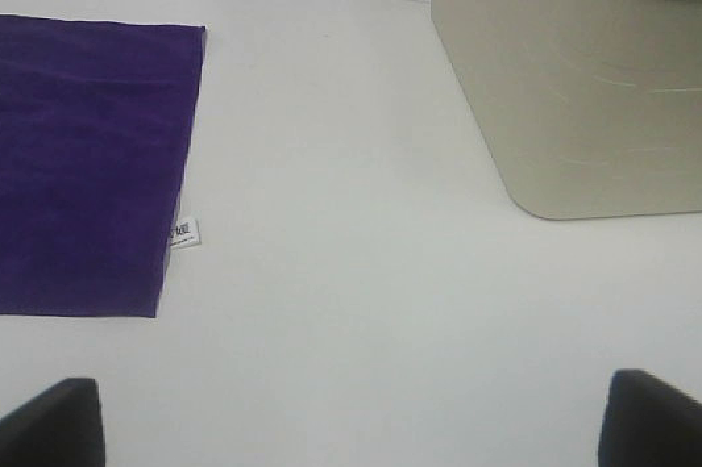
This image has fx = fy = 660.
Distance from the fingertips to the beige bin at <613, 90>: 13.2 inches.
